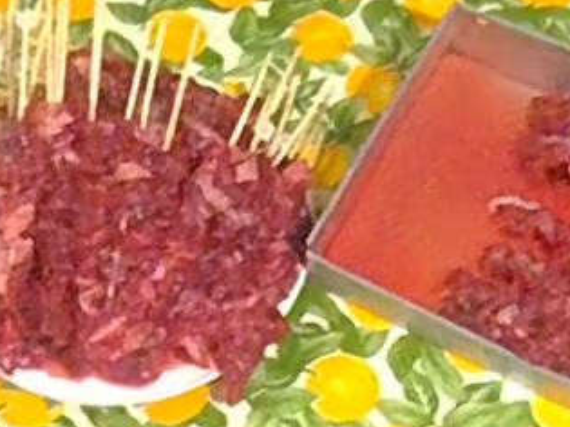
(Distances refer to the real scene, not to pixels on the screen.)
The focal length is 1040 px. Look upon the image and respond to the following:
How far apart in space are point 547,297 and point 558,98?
6.77 inches

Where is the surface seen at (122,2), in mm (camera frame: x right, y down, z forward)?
(-126, -164, 822)

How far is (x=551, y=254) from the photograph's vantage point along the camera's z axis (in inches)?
27.38

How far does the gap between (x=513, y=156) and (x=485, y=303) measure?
123mm

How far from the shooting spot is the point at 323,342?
2.241 ft

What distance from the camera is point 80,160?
602 millimetres

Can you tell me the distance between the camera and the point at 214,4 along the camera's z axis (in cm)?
82.6

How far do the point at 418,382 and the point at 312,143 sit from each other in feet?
0.631

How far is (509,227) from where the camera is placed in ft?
2.348

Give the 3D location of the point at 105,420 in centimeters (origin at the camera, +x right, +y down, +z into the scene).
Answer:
(-11.3, 13.1, 65.6)

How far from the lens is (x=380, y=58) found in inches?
31.46

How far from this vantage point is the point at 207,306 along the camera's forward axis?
639mm

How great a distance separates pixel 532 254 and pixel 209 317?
0.735ft

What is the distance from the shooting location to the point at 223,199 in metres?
0.642

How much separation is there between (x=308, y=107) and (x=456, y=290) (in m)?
0.178

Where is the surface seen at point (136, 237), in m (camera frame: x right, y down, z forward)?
(-0.087, 0.015, 0.616)

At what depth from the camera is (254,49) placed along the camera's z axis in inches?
31.62

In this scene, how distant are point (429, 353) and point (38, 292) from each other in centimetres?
25.4
